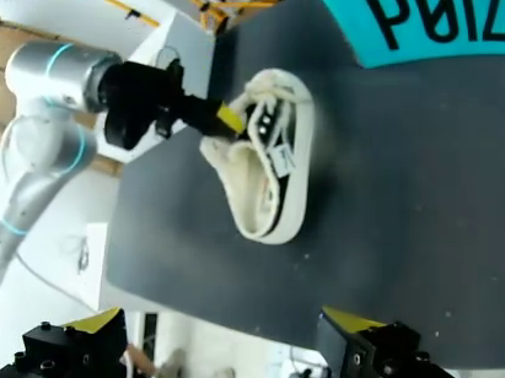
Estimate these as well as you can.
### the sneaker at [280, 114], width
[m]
0.138 m

